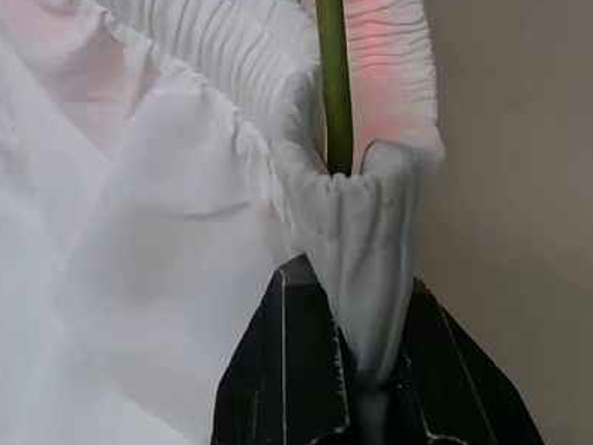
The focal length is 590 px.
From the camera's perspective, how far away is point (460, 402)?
6.2 centimetres

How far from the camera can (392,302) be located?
0.218ft

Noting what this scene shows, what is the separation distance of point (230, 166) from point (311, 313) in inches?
1.83

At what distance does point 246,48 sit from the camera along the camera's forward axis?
0.099 metres

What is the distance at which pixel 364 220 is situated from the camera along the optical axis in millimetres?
66

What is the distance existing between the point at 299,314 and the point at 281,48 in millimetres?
49

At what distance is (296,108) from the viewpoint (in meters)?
0.077

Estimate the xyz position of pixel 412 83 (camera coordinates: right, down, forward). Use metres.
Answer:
(0.018, -0.022, 0.095)

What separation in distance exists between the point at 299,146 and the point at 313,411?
0.032 metres

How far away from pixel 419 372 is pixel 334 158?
0.030 metres

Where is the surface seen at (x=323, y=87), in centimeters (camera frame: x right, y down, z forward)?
(0.4, -1.8, 8.0)

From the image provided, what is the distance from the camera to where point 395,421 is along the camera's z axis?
63 mm

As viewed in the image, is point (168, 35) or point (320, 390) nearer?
point (320, 390)

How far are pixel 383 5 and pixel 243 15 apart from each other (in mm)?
23

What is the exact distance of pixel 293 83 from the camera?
0.081m

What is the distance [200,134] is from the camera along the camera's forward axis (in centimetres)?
11.0

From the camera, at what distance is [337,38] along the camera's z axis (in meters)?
0.082

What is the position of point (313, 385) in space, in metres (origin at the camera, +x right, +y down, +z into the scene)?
(0.002, 0.017, 0.061)
